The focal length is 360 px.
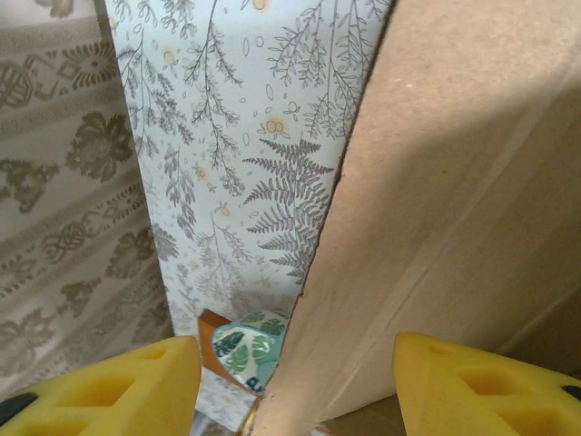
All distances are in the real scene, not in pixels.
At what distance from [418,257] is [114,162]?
32.3 centimetres

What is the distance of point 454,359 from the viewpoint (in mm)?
74

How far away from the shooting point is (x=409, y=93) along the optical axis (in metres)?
0.063

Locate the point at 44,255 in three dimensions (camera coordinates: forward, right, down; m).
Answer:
(0.311, -0.220, 0.034)

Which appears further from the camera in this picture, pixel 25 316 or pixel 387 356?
pixel 25 316

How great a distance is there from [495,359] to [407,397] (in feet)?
0.077

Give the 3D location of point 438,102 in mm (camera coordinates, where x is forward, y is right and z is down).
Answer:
(67, 28, -22)

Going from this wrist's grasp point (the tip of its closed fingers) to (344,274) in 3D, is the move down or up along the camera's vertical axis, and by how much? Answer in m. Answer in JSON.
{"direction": "up", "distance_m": 0.020}

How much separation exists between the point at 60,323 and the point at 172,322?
18.3 centimetres

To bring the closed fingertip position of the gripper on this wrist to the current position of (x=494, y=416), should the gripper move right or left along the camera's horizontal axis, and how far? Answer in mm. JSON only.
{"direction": "right", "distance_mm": 31}

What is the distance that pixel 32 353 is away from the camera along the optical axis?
336 millimetres

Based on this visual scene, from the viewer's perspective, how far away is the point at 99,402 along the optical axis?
7.2 cm

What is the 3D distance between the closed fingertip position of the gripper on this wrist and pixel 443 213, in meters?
0.055

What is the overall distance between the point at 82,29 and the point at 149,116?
0.078 meters

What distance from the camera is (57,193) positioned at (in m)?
0.301

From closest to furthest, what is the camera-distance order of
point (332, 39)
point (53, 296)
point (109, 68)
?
1. point (332, 39)
2. point (109, 68)
3. point (53, 296)

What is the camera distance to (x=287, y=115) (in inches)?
9.75

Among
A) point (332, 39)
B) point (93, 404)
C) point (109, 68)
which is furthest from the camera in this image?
point (109, 68)

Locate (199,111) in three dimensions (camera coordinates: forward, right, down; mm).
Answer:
(280, -74, -84)

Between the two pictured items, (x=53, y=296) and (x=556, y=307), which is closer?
(x=556, y=307)

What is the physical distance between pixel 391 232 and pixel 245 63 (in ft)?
0.626

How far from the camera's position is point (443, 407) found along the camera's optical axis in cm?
6.6

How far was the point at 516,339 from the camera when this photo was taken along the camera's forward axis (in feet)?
0.855

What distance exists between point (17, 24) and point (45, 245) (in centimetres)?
17.4

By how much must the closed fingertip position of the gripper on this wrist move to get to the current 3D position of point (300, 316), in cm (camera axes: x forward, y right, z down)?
(1.4, 0.1, -0.6)

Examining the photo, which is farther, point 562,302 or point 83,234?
point 83,234

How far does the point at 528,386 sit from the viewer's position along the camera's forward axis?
0.211 feet
